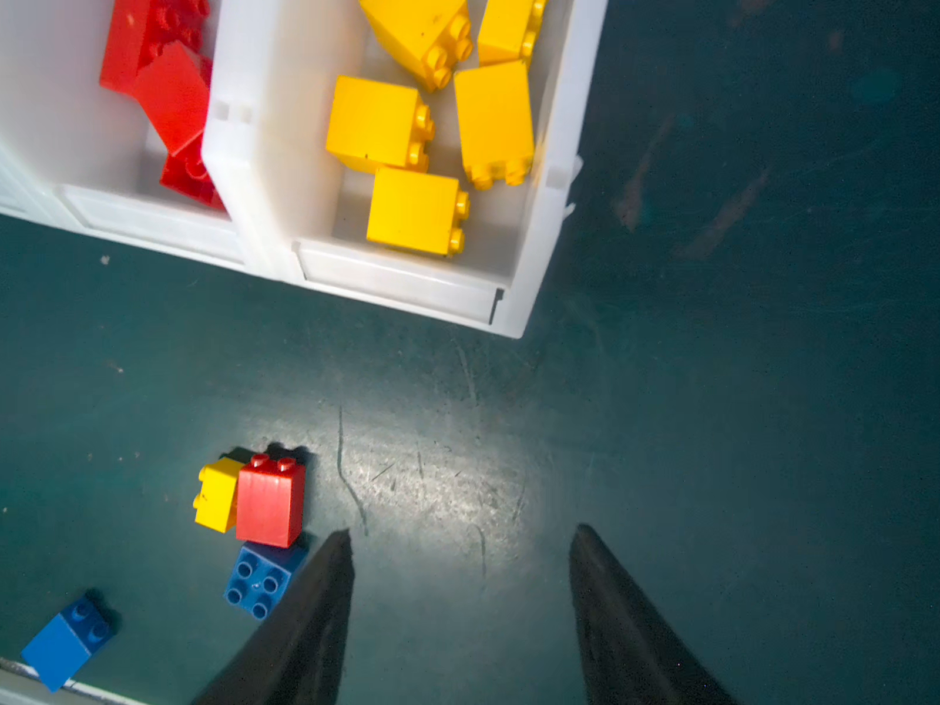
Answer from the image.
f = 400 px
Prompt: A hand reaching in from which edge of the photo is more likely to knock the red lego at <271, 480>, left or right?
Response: left

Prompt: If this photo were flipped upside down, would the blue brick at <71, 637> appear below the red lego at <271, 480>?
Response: no

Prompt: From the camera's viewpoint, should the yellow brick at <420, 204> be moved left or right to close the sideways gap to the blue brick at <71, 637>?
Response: left

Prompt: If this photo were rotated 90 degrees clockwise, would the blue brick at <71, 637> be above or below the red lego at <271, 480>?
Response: above

